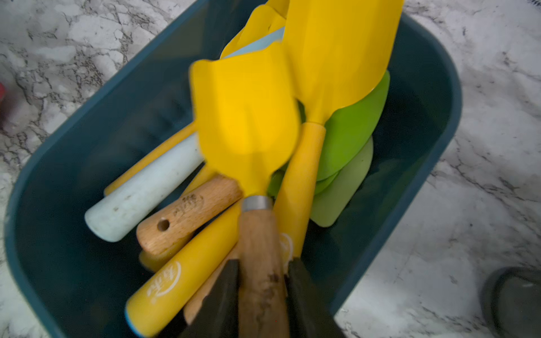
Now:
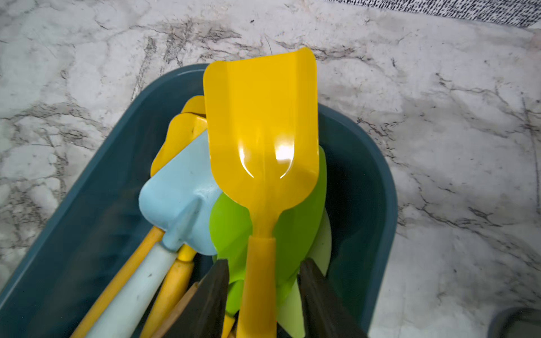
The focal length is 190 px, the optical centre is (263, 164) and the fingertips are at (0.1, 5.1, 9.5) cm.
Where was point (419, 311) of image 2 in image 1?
[430, 248]
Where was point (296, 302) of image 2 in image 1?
[330, 201]
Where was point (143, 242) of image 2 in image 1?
[191, 124]
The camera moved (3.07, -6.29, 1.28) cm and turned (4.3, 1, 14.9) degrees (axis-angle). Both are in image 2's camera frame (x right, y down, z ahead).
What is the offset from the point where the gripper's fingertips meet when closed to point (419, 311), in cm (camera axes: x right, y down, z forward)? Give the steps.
Same point in image 1: (430, 248)
Lens distortion: small
Without the rotation = (430, 248) rotated by (-4.3, -1, -14.9) degrees = (447, 217)
Disparity in y = 217 − 311 = -94 px
Pixels from centre = 217 − 164 = 53 px
Depth = (focal length × move down − pixels from centre × move ahead) / disparity = (190 × (-6.29) − 53 × 1.28) / (-94) = (-1195.1 − 67.84) / (-94) = -1262.94 / (-94) = 13.4 cm
Right of the camera ≈ 11.1 cm
Down from the camera ≈ 9.7 cm
From the fingertips = (right, down, depth) − fingertips = (11.1, 9.7, 13.4) − (0.1, 5.1, 9.5) = (11.0, 4.6, 3.9) cm
Between the fingers? no
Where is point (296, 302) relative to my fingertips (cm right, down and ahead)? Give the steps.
Same point in image 1: (330, 201)
Lens distortion: small
Without the rotation = (330, 201) rotated by (-4.3, -1, -14.9) degrees = (336, 197)
Disparity in y = 197 − 302 = -105 px
Pixels from centre = 197 − 164 = 33 px
Depth = (focal length × move down − pixels from centre × move ahead) / disparity = (190 × (-6.29) − 33 × 1.28) / (-105) = (-1195.1 − 42.24) / (-105) = -1237.34 / (-105) = 11.8 cm
Right of the camera ≈ 2.1 cm
Down from the camera ≈ 8.1 cm
From the fingertips = (right, down, depth) − fingertips = (2.1, 8.1, 11.8) − (0.1, 5.1, 9.5) = (2.0, 3.0, 2.3) cm
Between the fingers? no
